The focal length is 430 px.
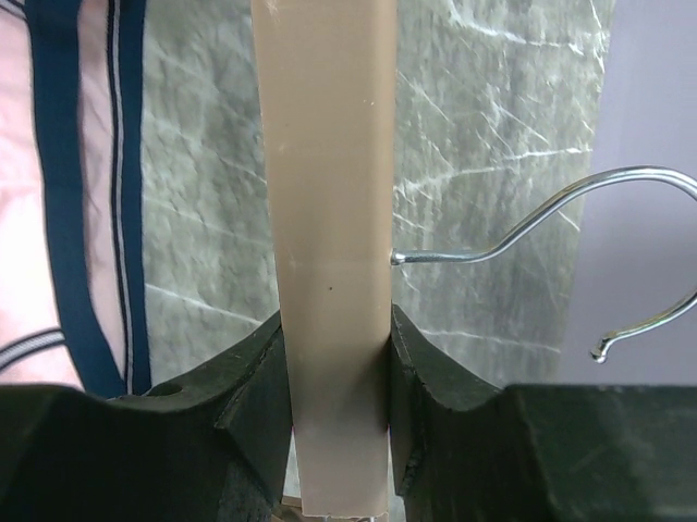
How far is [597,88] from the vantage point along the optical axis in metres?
0.468

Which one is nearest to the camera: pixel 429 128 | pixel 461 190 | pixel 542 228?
pixel 429 128

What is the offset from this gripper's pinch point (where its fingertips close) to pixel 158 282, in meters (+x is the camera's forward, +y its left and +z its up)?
(0.060, 0.092, 0.007)

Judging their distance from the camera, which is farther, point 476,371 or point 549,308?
point 549,308

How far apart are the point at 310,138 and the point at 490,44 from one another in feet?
1.023

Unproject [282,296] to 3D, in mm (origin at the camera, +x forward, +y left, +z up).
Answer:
(106, 18, -9)

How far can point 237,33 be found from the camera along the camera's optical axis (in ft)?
0.699

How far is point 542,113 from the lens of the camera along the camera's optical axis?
0.406 meters

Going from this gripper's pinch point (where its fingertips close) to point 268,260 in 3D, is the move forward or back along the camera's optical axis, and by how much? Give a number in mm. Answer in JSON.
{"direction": "forward", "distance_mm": 97}

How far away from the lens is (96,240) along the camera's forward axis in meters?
0.185

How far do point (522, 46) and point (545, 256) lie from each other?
0.692 ft

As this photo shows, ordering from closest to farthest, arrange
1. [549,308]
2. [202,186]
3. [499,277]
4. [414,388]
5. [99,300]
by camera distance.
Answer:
[414,388]
[99,300]
[202,186]
[499,277]
[549,308]

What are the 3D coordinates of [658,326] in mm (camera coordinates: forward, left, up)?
(452, -322, -73)

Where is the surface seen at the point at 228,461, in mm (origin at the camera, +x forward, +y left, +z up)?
(70, 21, -33)

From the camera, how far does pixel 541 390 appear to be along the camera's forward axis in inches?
1.33

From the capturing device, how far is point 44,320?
0.581 feet

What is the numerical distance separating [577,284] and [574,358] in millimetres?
92

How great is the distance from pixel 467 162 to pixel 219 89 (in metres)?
0.208

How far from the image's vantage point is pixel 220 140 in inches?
8.54

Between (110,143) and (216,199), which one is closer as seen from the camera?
(110,143)

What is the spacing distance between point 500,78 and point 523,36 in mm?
49

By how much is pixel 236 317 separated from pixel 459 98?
230 mm

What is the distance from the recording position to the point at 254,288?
24.3 centimetres

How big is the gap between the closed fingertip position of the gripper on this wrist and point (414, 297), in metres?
0.191

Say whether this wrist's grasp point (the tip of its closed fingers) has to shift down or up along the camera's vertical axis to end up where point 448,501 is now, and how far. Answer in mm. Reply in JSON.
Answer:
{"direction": "down", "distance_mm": 16}

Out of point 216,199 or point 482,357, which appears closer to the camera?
point 216,199

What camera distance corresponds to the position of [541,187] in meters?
0.429
